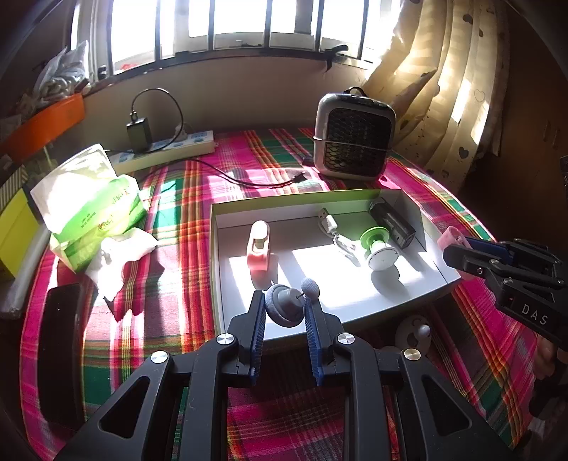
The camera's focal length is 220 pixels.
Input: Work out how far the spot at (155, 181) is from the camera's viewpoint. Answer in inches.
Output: Approximately 12.4 inches
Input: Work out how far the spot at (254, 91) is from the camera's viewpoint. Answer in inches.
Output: Approximately 18.4 inches
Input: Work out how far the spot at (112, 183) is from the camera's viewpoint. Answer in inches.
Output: Approximately 8.5 inches
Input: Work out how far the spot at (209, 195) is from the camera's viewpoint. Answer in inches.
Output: Approximately 11.0 inches
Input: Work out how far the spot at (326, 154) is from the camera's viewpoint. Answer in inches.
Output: Approximately 11.8 inches
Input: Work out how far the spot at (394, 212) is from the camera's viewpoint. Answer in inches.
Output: Approximately 9.2 inches
